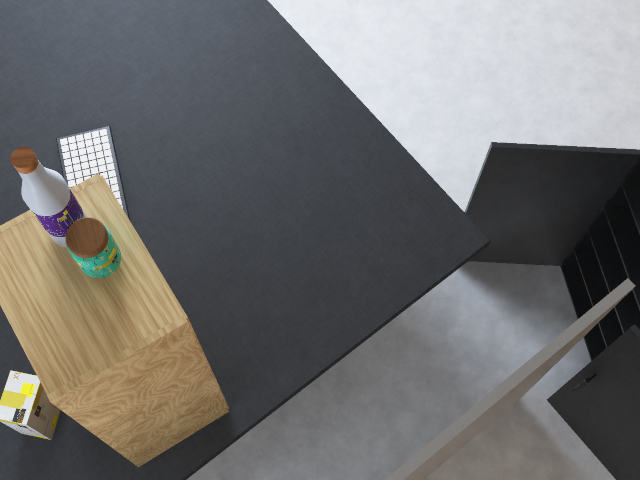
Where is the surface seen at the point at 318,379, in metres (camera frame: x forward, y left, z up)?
(2.581, 0.004, -0.409)

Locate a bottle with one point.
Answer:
[46,195]

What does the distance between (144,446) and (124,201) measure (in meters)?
0.60

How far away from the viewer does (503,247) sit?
8.533 ft

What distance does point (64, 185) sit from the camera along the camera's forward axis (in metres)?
1.19

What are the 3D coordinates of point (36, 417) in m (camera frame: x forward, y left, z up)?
(1.735, 0.558, -0.349)

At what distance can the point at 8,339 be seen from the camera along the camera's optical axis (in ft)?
6.33

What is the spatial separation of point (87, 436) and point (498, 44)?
1.94 meters

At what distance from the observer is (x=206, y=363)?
1490mm

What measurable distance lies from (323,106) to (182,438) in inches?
33.79

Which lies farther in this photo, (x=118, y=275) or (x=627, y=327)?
(x=627, y=327)

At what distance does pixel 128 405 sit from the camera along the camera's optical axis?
1.44 m

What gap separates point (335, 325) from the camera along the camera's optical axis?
1946 mm

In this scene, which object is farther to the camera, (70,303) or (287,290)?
(287,290)

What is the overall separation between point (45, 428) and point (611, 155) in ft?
4.55

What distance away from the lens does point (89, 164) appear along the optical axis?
2078mm

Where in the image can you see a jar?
[93, 247]

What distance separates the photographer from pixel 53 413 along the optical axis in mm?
1830

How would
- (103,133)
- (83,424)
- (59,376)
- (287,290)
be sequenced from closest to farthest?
(59,376) → (83,424) → (287,290) → (103,133)
